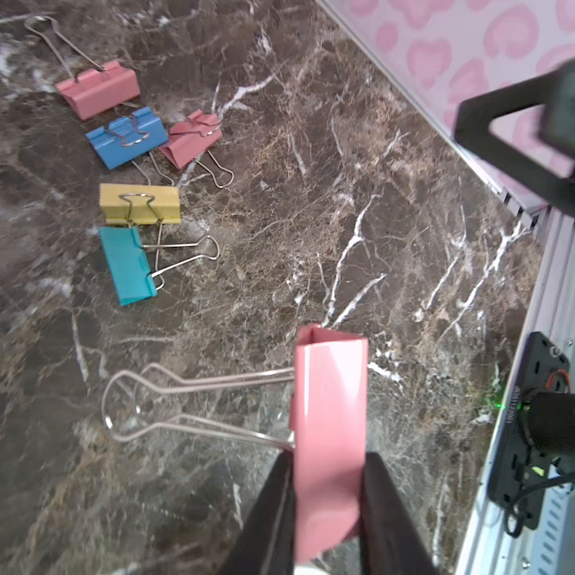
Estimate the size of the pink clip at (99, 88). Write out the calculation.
Physical size ≈ 5.3 cm
Edges: (68, 103), (134, 73)
Size in the image = √((134 - 68)² + (103 - 73)²) = 72 px
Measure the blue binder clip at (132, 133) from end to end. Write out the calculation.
Physical size ≈ 5.1 cm
Edges: (96, 152), (160, 120)
Size in the image = √((160 - 96)² + (152 - 120)²) = 72 px
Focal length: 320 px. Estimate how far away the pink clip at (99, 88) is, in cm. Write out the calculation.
Depth = focal length × physical size / size in the image = 320 × 5.3 / 72 = 23.6 cm
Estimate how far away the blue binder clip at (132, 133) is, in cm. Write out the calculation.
Depth = focal length × physical size / size in the image = 320 × 5.1 / 72 = 22.7 cm
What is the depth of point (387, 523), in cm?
6.8
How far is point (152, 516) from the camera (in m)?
0.219
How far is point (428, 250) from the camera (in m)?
0.373
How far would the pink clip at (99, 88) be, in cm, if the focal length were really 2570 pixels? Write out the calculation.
Depth = focal length × physical size / size in the image = 2570 × 5.3 / 72 = 189.2 cm
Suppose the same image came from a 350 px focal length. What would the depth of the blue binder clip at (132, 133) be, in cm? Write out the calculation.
Depth = focal length × physical size / size in the image = 350 × 5.1 / 72 = 24.8 cm
